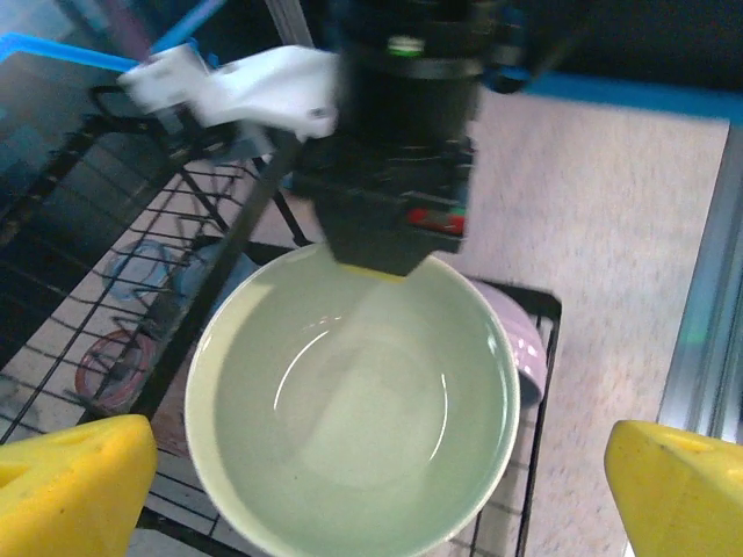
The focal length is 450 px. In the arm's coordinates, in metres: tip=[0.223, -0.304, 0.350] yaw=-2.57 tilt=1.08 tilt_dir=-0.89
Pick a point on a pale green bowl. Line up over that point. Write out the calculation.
Pale green bowl: at (354, 406)
Going straight down, the gripper lands at: (436, 517)
Error right in the picture ≈ -0.044 m
Error up in the picture ≈ 0.059 m
Picture right, in the arm's axes = (cos(yaw), sin(yaw)) = (cos(-2.57), sin(-2.57)) = (-0.841, -0.541)
Picture up, in the arm's axes = (-sin(yaw), cos(yaw)) = (0.541, -0.841)
Move = error right × picture right + error up × picture up = -0.044 × (-0.841, -0.541) + 0.059 × (0.541, -0.841) = (0.069, -0.026) m
New position = tip + move = (0.223, -0.304) + (0.069, -0.026) = (0.292, -0.330) m
Length of the move = √(0.069² + (-0.026)²) = 0.074 m
Lined up already (within 0.02 m)? 0.074 ≥ 0.02, so no
